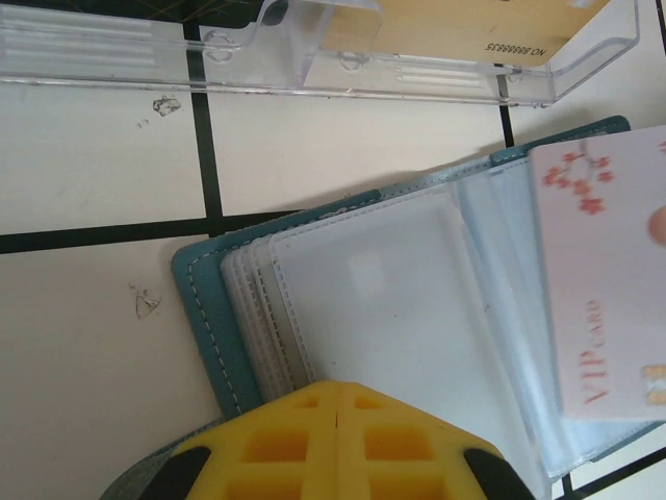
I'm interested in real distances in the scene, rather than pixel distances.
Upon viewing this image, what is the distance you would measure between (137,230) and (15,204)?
0.024 m

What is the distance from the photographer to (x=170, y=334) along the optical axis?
95 mm

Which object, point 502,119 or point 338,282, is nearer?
point 338,282

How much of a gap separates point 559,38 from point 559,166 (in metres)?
0.043

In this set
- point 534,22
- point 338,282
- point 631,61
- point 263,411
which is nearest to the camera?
point 263,411

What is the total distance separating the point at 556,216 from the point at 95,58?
0.432ft

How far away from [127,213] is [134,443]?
51 millimetres

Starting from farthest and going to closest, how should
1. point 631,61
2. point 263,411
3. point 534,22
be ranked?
point 631,61 → point 534,22 → point 263,411

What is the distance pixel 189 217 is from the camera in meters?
0.099

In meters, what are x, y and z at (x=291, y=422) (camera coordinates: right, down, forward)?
(-0.007, 0.030, 0.072)

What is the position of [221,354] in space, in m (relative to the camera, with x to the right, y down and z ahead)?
(-0.025, 0.024, 0.095)

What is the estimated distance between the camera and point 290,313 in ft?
0.311

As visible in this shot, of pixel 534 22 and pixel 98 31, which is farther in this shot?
pixel 534 22

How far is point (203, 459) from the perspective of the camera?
61 millimetres

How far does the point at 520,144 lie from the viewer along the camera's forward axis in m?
0.141

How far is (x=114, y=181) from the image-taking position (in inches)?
3.68

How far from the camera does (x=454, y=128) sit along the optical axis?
13.1 centimetres

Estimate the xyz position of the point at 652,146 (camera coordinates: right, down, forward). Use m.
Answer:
(0.095, -0.031, 0.120)

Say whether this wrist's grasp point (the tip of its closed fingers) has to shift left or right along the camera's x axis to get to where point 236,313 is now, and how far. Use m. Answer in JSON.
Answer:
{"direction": "left", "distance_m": 0.023}

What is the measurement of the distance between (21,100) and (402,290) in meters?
0.096

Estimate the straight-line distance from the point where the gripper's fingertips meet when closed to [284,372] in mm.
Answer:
14

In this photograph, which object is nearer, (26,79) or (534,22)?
(26,79)

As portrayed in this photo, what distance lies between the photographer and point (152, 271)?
9.5cm

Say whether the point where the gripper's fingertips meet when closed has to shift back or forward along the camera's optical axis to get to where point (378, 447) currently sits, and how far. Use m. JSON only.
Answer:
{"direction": "back", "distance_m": 0.021}

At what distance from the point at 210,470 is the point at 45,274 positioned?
5.8 centimetres

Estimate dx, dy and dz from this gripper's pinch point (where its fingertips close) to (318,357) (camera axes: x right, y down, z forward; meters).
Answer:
(-0.004, -0.010, 0.002)

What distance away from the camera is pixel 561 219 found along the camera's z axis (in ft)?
0.409
